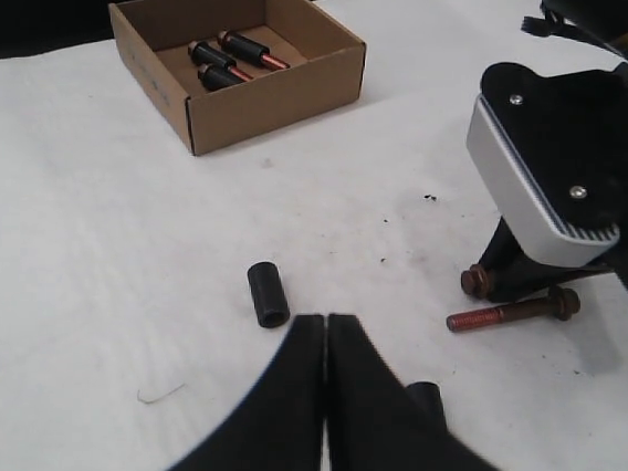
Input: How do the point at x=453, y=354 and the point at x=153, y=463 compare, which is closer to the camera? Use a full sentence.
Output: The nearer to the camera, of the point at x=453, y=354 and the point at x=153, y=463, is the point at x=153, y=463.
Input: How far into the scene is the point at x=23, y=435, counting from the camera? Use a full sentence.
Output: The point at x=23, y=435 has a depth from the camera of 10.0 in.
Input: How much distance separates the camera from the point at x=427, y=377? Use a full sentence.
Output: The depth at the point at x=427, y=377 is 11.0 in.
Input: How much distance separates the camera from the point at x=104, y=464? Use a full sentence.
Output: The distance between the lens and the point at x=104, y=464 is 9.7 in.
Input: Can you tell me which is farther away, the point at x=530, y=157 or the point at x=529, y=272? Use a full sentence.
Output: Comparing the point at x=529, y=272 and the point at x=530, y=157, the more distant object is the point at x=529, y=272.
